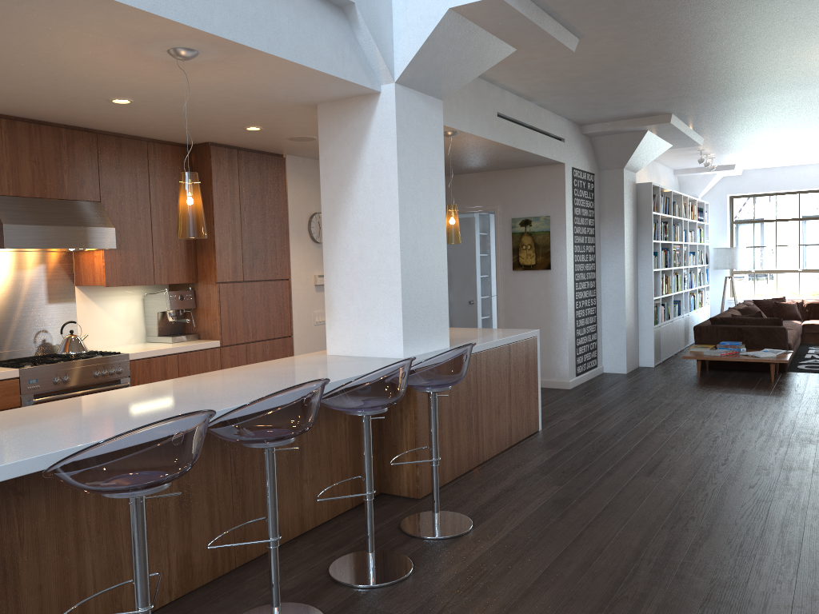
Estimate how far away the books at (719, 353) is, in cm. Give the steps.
Endpoints: (704, 352), (738, 353)
Physical size ≈ 40.5 cm
Size in pixels = √((738 - 704)² + (353 - 352)²) = 34 px
Focal length ≈ 710 px
Depth = focal length · physical size / size in pixels = 710 · 40.5 / 34 = 845.7 cm
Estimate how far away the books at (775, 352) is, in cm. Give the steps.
Endpoints: (762, 350), (791, 352)
Physical size ≈ 35.0 cm
Size in pixels = √((791 - 762)² + (352 - 350)²) = 29 px
Depth = focal length · physical size / size in pixels = 710 · 35.0 / 29 = 856.9 cm
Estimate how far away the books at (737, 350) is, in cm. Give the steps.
Endpoints: (717, 348), (745, 347)
Physical size ≈ 34.5 cm
Size in pixels = √((745 - 717)² + (348 - 347)²) = 28 px
Depth = focal length · physical size / size in pixels = 710 · 34.5 / 28 = 874.8 cm
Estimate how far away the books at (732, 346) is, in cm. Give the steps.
Endpoints: (715, 346), (744, 346)
Physical size ≈ 35.6 cm
Size in pixels = 744 - 715 = 29 px
Depth = focal length · physical size / size in pixels = 710 · 35.6 / 29 = 871.6 cm
